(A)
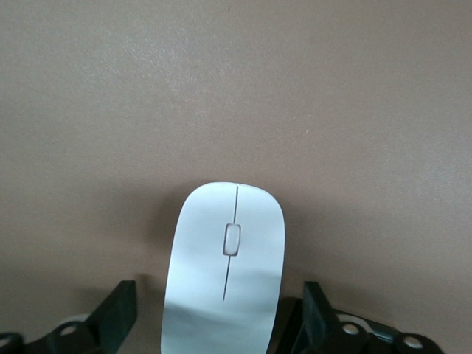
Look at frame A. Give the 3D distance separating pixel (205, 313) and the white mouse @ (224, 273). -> Roughly 2.4 cm in a straight line.
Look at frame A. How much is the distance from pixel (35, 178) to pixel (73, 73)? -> I get 5.9 cm.
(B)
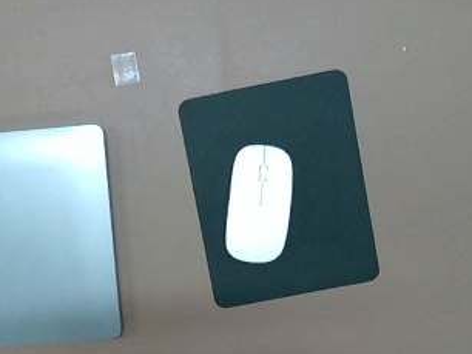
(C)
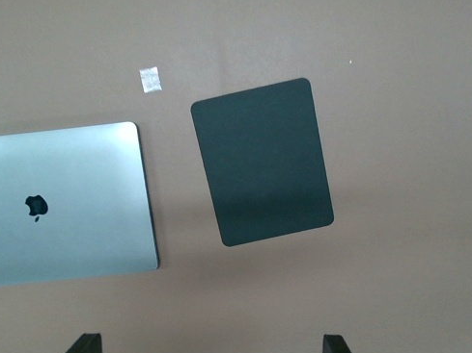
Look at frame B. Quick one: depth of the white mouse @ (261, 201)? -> 59.0 cm.
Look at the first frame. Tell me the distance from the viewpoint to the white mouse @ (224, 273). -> 14.7 cm, roughly.
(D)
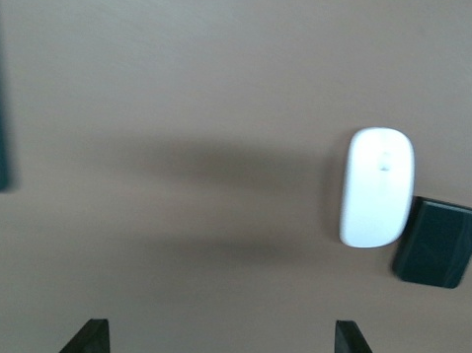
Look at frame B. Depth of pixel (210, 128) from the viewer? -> That's 58.4 cm.
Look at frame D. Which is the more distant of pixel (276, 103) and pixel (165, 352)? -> Pixel (165, 352) sits farther back.
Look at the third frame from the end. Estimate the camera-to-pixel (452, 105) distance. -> The camera is 60.6 cm from pixel (452, 105).
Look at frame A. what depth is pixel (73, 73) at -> Close to 14.6 cm.
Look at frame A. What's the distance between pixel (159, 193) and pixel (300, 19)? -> Roughly 12.2 cm.
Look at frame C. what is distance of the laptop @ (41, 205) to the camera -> 51.2 cm from the camera.
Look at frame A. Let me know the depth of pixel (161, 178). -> Close to 15.7 cm.
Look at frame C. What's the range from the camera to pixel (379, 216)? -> Maybe 53.1 cm.
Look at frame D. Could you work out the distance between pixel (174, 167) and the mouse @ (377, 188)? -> Looks like 17.9 cm.
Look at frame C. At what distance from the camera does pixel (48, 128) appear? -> Depth: 51.1 cm.
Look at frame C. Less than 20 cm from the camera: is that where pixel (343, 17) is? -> no
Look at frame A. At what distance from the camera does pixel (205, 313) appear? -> Close to 14.8 cm.
